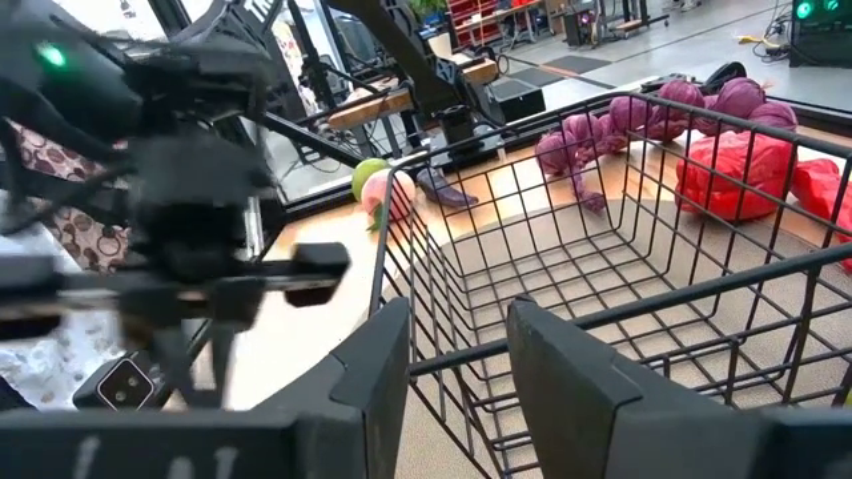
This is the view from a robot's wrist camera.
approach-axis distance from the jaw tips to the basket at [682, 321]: 159 millimeters
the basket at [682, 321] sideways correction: Right: 169 millimeters
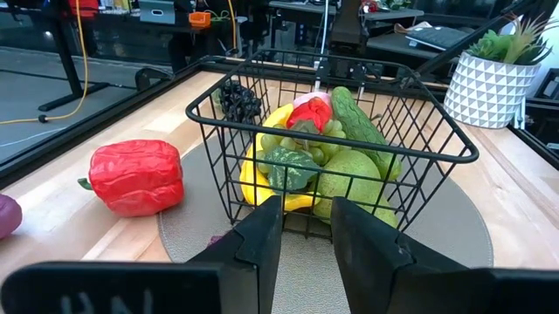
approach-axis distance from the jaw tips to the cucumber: 222 millimeters
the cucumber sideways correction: Right: 79 millimeters
